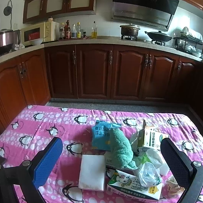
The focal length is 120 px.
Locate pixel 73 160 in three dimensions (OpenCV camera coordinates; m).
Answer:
(-0.082, 0.166, 0.296)

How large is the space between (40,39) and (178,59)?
1692 mm

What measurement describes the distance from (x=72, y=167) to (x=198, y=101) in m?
1.69

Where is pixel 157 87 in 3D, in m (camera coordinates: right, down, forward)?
(0.698, -0.187, 1.358)

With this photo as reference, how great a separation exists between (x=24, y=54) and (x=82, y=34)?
89.7cm

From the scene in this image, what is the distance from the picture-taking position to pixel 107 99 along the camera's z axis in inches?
57.67

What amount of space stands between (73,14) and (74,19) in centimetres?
10.5

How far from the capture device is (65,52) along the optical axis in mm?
1187

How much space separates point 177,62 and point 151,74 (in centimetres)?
38.3

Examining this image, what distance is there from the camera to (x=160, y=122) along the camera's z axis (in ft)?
1.42

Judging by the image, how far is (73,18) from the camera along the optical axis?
1417 mm

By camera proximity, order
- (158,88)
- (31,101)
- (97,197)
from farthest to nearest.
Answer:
1. (158,88)
2. (31,101)
3. (97,197)

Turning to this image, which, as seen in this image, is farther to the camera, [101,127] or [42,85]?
[42,85]

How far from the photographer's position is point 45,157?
0.08m

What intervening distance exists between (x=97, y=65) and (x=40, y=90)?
0.70 m

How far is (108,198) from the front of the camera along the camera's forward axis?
20.1 cm

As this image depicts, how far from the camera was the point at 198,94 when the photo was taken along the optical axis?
119.9 centimetres

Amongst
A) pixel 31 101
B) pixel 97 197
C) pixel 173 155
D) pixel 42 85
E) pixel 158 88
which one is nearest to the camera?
pixel 173 155

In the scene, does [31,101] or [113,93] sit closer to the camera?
[31,101]

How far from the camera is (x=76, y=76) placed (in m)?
1.33

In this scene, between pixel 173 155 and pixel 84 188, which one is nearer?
pixel 173 155

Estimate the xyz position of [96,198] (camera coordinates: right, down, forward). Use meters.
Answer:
(-0.018, 0.223, 0.200)

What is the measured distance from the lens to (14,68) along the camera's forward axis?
0.73m
